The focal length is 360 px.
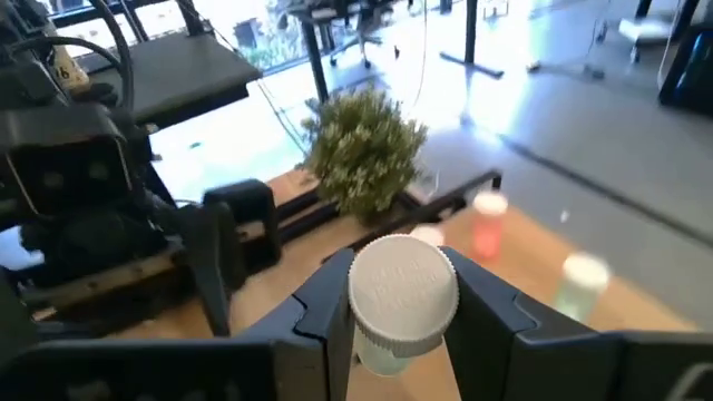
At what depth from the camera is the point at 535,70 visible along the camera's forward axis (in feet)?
9.163

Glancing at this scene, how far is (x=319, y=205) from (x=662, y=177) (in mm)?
1919

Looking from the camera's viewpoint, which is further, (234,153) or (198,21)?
(234,153)

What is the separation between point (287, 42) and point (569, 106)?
7.665 ft

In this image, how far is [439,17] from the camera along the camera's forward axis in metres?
3.736

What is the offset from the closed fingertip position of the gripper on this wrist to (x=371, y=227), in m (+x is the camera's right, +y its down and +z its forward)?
(0.002, 0.026, 0.476)

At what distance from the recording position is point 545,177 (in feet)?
6.138

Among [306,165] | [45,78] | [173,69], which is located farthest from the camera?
[173,69]

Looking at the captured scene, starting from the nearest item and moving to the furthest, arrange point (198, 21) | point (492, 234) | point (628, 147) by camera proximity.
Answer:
point (492, 234), point (198, 21), point (628, 147)

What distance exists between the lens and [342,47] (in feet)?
11.360

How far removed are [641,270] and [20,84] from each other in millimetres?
1774

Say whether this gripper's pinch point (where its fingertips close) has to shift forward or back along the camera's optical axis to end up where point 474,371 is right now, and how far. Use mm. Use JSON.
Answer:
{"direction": "back", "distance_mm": 35}

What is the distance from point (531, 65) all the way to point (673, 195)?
1563mm

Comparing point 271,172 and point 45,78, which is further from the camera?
point 271,172

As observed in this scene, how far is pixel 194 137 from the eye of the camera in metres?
2.751

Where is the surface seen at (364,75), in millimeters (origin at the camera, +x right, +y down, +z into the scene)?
(8, -1093, 3154)

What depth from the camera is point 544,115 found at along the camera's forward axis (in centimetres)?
231.4

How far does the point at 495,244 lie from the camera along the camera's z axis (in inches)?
12.43

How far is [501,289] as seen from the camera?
77 mm

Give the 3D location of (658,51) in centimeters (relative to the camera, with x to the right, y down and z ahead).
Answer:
(217.3, -109.3, 262.9)

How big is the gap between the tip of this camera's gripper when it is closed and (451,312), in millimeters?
30

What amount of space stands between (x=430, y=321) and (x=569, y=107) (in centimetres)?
269.7

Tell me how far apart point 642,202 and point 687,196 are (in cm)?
20.6

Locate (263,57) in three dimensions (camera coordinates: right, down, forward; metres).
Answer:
(-0.899, -1.275, 3.208)

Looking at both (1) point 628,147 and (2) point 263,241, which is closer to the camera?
(2) point 263,241

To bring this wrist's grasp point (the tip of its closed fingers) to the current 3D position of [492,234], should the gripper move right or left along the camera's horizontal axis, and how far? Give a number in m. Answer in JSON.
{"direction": "right", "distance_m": 0.099}

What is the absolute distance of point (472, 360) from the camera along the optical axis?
75 mm
